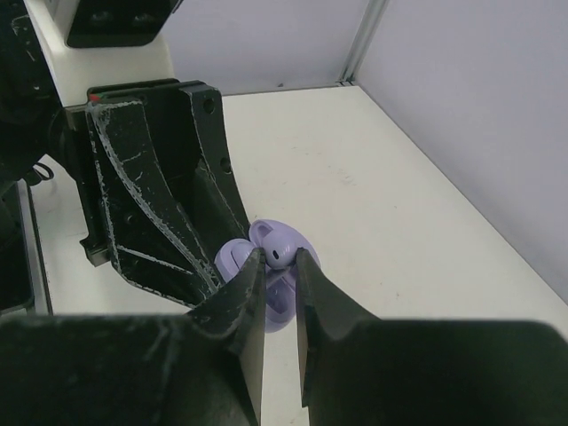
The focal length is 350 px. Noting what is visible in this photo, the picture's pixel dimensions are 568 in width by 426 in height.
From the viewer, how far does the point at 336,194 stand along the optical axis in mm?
595

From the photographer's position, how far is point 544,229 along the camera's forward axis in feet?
1.950

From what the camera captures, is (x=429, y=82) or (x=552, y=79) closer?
(x=552, y=79)

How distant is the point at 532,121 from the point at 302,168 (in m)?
0.394

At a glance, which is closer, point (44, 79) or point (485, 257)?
point (44, 79)

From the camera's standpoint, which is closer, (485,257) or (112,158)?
(112,158)

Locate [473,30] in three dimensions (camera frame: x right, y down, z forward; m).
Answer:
(0.341, -0.335, 0.619)

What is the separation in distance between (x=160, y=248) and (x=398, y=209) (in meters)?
0.506

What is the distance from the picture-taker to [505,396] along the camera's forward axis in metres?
0.030

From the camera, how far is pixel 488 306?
0.529 m

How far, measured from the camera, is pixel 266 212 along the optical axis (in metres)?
0.529

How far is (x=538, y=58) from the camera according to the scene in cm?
54.5

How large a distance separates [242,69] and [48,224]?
20.34 inches

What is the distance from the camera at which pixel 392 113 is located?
2.676 ft

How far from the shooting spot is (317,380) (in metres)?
0.056

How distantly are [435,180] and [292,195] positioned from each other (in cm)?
32.0

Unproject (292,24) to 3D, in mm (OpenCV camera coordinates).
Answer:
(15, -408, 732)

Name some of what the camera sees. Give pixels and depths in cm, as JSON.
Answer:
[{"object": "case", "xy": [280, 302], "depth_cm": 16.4}]
